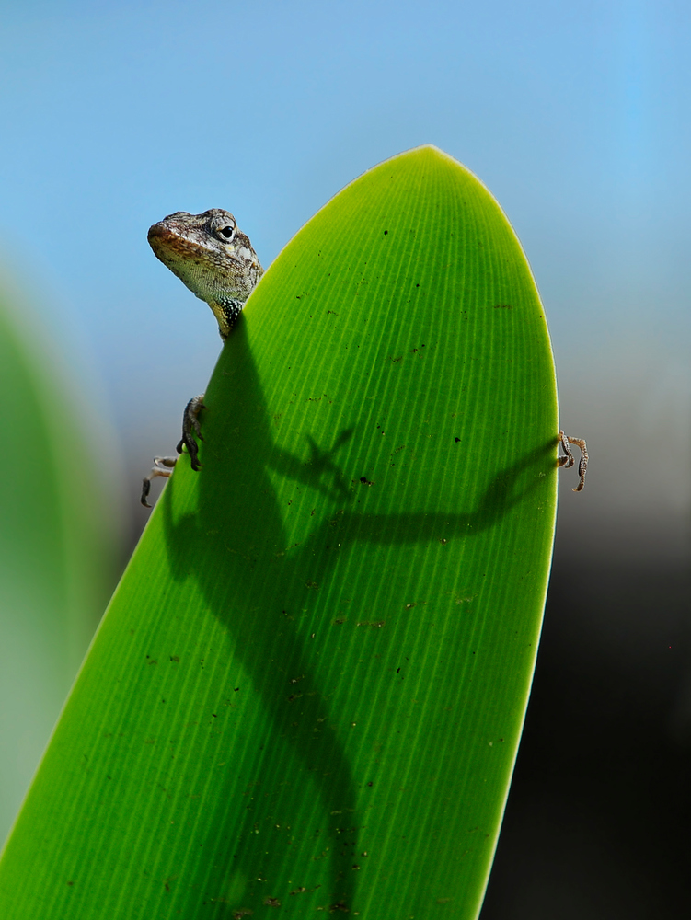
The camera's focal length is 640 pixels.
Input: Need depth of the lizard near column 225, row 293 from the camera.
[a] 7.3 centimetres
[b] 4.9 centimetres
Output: a
